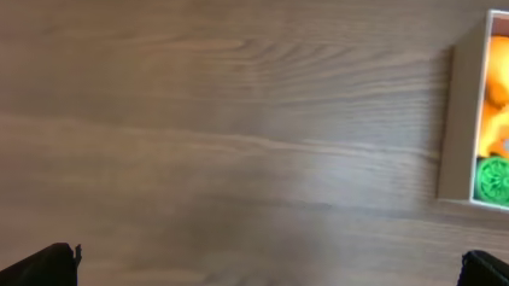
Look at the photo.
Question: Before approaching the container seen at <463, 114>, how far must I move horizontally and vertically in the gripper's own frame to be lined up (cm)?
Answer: The gripper should go 20.0 cm to the right and 9.6 cm down.

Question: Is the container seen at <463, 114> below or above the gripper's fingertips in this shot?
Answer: The container seen at <463, 114> appears above the gripper's fingertips in the shot.

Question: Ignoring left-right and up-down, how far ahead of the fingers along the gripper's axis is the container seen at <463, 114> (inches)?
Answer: Roughly 11.8 in ahead of the tips.

